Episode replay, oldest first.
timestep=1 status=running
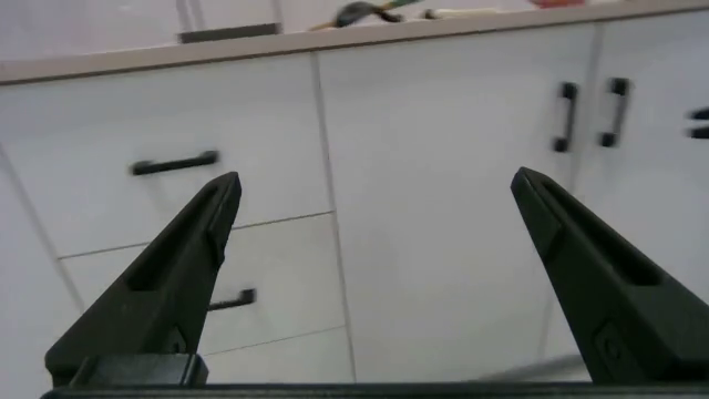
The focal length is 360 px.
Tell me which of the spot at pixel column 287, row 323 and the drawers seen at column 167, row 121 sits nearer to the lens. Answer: drawers seen at column 167, row 121
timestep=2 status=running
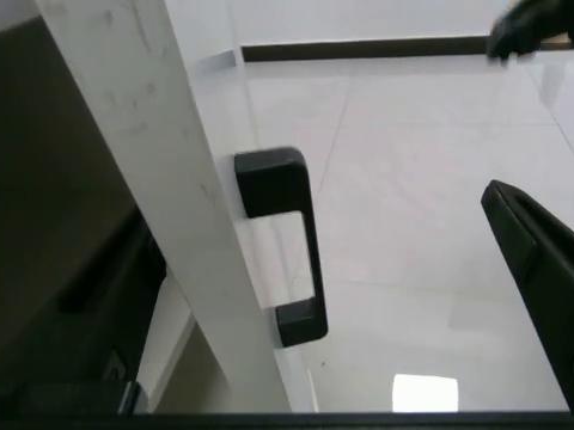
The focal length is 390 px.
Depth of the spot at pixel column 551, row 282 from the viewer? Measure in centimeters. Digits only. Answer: 9.1
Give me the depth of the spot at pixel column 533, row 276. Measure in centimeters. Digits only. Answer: 9.9
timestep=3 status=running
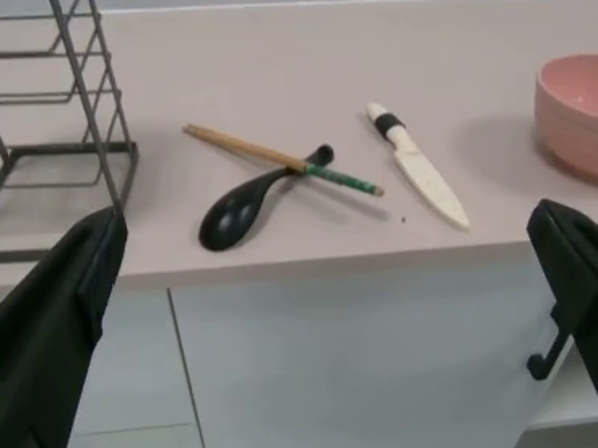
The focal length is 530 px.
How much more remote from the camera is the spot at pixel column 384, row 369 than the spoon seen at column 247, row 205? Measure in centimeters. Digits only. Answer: 11.3
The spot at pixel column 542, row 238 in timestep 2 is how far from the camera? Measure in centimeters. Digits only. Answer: 9.8
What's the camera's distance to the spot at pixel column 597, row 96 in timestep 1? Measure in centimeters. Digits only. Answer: 55.1
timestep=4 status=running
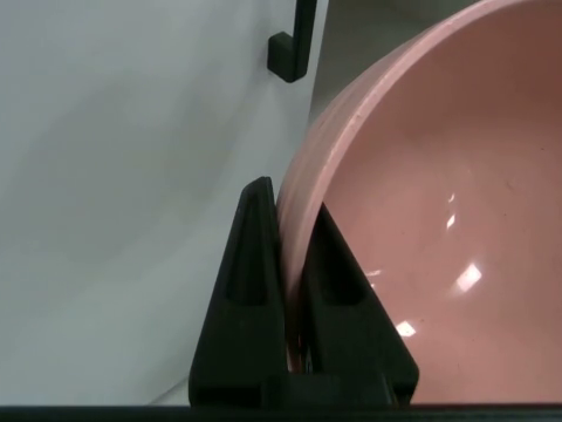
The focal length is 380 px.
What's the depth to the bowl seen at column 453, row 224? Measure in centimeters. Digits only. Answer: 17.3
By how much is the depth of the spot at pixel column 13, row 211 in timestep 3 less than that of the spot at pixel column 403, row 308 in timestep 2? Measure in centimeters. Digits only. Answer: 27.0
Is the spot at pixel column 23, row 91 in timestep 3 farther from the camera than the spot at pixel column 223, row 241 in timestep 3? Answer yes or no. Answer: Yes.
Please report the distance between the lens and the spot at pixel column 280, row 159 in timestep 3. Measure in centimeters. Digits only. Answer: 47.3
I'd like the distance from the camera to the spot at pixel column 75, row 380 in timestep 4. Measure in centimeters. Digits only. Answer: 34.4
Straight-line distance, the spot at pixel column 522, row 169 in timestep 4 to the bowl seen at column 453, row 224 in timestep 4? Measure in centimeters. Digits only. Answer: 3.4
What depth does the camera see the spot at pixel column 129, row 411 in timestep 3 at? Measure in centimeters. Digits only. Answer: 52.1
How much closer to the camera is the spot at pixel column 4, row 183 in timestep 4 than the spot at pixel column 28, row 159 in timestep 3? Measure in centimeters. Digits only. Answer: 33.5
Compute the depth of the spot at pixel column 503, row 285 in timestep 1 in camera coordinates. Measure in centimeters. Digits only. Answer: 66.5
